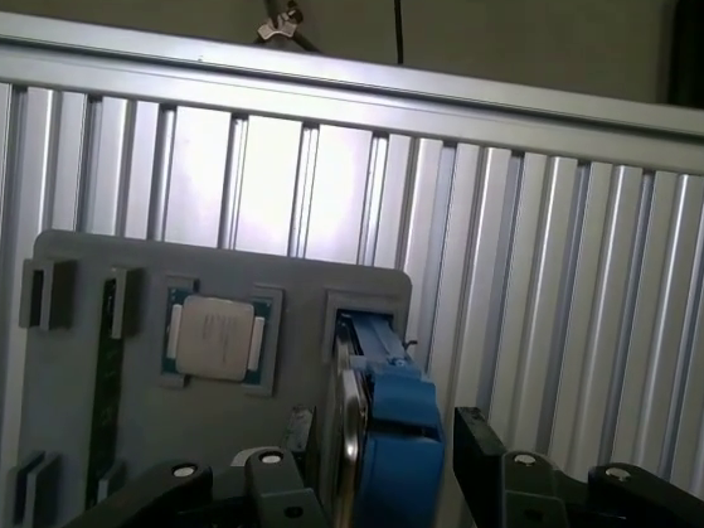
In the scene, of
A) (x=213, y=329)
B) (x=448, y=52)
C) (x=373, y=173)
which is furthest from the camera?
(x=448, y=52)

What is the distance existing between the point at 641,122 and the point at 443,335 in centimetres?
16.8

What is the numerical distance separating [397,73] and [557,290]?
155 mm

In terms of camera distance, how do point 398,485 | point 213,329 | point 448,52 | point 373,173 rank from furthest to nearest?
point 448,52, point 373,173, point 213,329, point 398,485

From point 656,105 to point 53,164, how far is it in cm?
34.3

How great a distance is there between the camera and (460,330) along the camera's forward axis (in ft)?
0.95

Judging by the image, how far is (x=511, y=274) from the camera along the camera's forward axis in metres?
0.29

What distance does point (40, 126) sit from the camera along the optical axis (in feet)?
0.87

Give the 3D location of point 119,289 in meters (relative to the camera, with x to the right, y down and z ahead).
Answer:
(-0.116, 0.013, 0.245)

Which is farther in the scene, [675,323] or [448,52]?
[448,52]

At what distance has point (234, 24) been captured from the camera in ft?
3.41

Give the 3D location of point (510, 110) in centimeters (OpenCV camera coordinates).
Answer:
(9.0, -8.7, 28.5)

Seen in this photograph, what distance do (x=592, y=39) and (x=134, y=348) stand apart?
47.29 inches

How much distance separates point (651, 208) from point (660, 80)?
1049mm

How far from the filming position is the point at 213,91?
0.889 feet

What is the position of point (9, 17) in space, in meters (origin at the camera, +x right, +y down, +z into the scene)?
(-0.182, -0.131, 0.260)

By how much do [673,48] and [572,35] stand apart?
22.3 centimetres

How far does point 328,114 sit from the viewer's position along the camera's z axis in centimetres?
27.6

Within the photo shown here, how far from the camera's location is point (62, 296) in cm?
25.3

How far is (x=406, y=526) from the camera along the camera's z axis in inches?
5.08

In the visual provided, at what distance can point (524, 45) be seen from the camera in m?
1.10

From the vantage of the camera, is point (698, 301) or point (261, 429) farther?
point (698, 301)

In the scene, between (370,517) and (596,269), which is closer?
(370,517)
